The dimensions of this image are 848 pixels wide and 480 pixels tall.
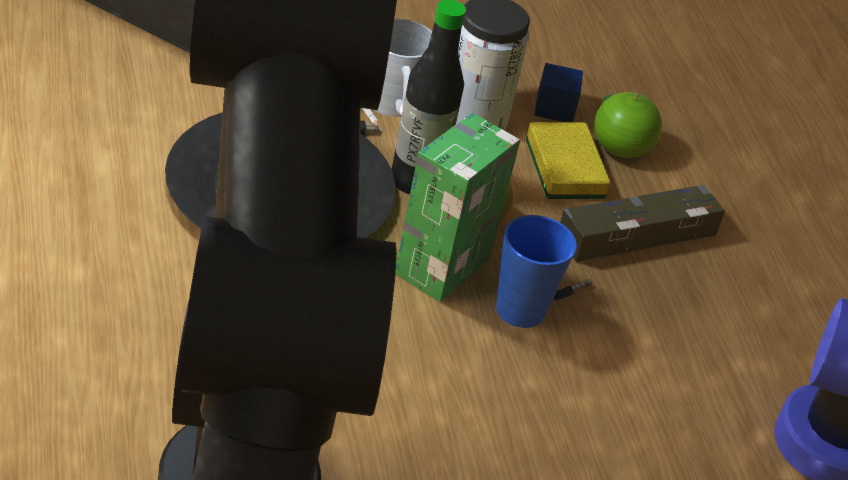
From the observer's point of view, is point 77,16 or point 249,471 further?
point 77,16

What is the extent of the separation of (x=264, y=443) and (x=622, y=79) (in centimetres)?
113.3

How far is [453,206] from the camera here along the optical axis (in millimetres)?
1520

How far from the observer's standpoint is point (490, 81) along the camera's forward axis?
1.755 m

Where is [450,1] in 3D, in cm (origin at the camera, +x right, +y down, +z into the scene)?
(2.7, -24.6, 160.0)

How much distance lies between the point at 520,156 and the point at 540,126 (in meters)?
0.043

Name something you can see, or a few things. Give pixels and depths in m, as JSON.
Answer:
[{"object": "block", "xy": [558, 93], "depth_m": 1.842}, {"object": "bottle", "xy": [431, 93], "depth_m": 1.629}]

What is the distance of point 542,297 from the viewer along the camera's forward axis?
156.0cm

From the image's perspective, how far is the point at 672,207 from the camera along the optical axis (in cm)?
171.7

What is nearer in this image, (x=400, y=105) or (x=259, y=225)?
(x=259, y=225)

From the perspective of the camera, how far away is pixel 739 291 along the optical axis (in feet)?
5.542

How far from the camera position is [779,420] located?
152.4 centimetres

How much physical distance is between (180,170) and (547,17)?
0.600 meters

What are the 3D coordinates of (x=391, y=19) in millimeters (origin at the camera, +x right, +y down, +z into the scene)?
(-19, -130, 917)

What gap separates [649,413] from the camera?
1.532m

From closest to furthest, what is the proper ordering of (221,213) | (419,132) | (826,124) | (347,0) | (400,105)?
(347,0) < (221,213) < (419,132) < (400,105) < (826,124)

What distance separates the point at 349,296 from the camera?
906 mm

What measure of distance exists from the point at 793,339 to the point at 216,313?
0.910m
